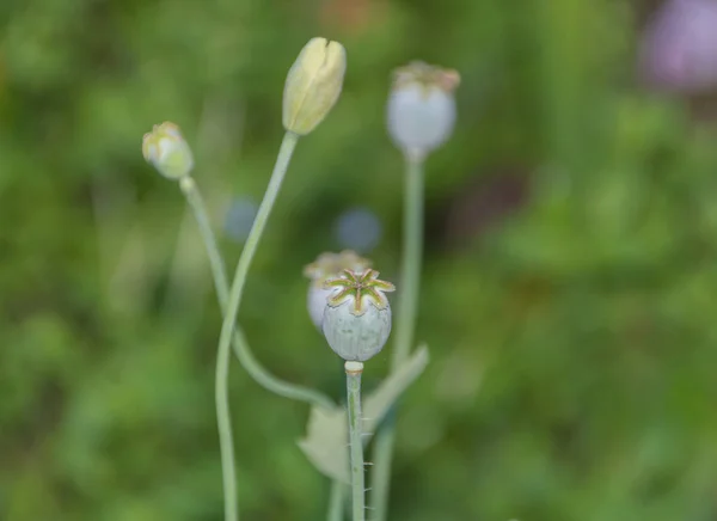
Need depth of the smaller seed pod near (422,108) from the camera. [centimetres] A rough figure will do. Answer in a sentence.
The estimated depth of the smaller seed pod near (422,108) from the camera is 54cm.
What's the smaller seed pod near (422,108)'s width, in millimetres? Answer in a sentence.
A grasp on the smaller seed pod near (422,108) requires a jaw opening of about 21mm.
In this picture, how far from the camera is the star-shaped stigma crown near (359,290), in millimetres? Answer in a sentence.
Looking through the camera, the star-shaped stigma crown near (359,290) is about 397mm away.
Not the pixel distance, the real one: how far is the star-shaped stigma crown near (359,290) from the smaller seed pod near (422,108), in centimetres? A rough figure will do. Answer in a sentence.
The 3D distance between the star-shaped stigma crown near (359,290) and the smaller seed pod near (422,108) comes to 15cm.
